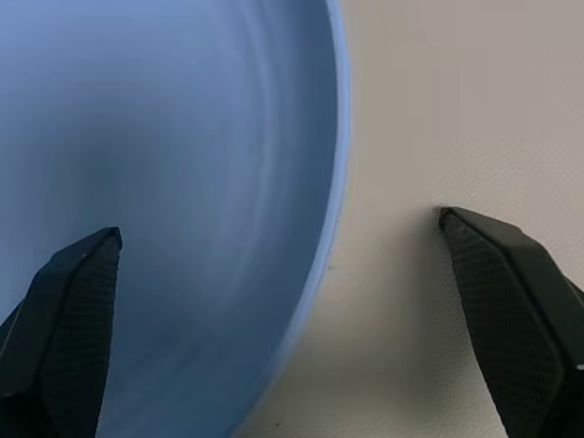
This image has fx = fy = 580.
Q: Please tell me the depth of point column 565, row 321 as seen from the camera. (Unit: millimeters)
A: 87 mm.
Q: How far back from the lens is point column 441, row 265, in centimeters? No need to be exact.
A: 15 cm.
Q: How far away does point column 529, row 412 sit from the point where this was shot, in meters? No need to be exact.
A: 0.09 m.
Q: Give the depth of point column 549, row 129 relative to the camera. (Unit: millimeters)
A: 154 mm.
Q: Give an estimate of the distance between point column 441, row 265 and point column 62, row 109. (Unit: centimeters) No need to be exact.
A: 11 cm.
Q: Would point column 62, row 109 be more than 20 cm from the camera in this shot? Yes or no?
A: No.
